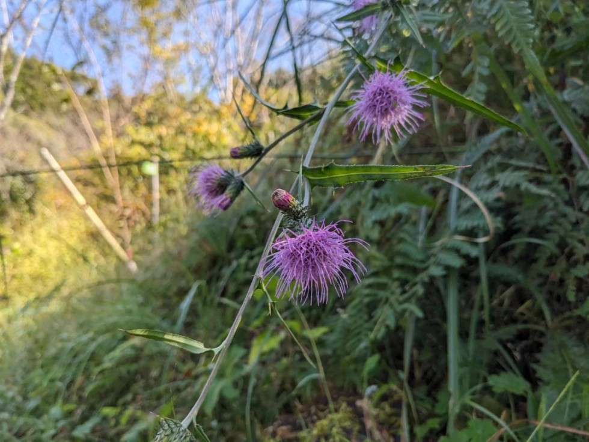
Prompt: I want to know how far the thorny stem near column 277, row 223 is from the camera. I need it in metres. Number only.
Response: 0.174

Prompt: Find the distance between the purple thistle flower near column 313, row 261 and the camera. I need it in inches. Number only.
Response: 7.0

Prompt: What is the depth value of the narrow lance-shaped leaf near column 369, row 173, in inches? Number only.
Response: 6.4

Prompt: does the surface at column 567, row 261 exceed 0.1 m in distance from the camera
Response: Yes.

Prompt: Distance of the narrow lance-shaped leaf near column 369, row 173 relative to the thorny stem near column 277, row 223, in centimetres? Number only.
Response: 3.7

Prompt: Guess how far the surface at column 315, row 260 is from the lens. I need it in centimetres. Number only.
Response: 17.6

